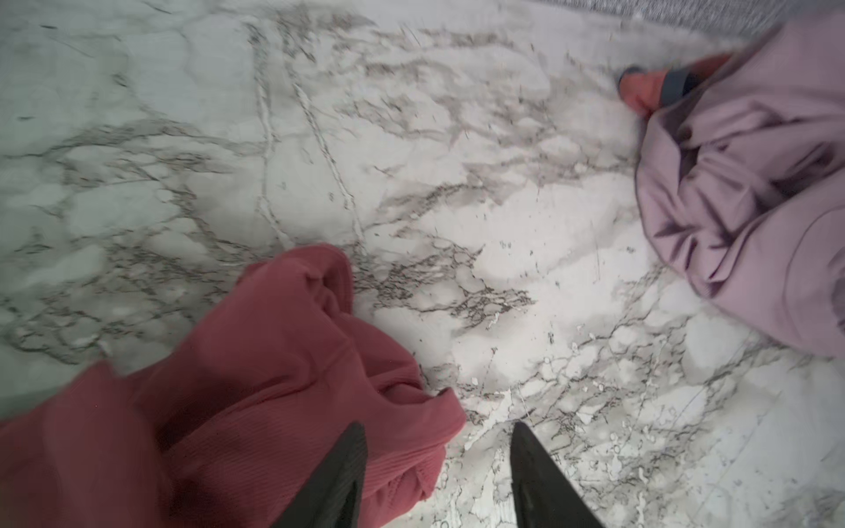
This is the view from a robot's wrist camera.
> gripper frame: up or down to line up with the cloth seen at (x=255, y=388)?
down
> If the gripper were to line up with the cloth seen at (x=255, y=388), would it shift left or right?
left
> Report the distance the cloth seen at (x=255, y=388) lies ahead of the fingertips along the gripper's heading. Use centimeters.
about 4.7cm
